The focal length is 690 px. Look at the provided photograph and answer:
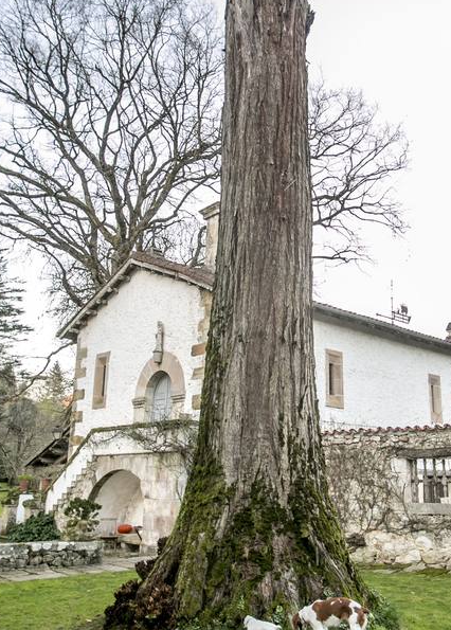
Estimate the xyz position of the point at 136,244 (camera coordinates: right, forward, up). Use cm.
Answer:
(-283, 2162, 225)

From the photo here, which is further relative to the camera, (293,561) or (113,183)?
(113,183)

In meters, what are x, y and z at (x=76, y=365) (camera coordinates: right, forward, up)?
(-3.99, 18.50, -1.35)

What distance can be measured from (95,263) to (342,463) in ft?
37.0

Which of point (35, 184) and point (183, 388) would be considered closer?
point (183, 388)

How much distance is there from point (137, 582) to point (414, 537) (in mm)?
6647

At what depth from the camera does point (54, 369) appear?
28.6m

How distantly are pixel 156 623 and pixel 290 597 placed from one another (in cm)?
109

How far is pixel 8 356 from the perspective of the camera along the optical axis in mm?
26875

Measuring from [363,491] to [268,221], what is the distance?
7211 millimetres

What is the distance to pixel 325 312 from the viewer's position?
53.6 feet

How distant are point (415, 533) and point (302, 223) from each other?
7009 mm

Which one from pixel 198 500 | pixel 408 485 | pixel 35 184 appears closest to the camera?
pixel 198 500

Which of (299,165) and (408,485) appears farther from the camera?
(408,485)

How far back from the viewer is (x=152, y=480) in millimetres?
14370

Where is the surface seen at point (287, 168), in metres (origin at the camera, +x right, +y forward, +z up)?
(0.60, 6.62, 1.42)

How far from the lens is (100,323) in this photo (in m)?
18.0

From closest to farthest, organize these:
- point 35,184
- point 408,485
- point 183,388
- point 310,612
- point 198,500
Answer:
point 310,612, point 198,500, point 408,485, point 183,388, point 35,184

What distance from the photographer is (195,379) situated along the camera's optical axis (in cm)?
1497

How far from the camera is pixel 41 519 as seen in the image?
52.0 ft

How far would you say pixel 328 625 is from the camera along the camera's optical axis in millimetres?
5046

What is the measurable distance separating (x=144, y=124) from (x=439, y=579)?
675 inches

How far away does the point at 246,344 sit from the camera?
6.19 metres
